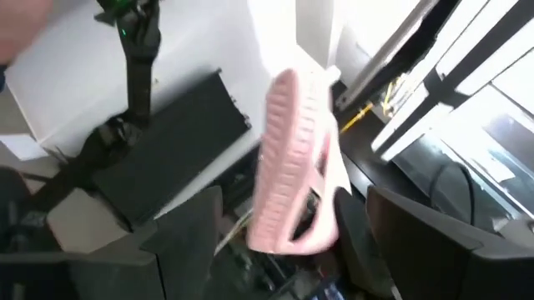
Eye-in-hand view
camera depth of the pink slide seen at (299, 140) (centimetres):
12
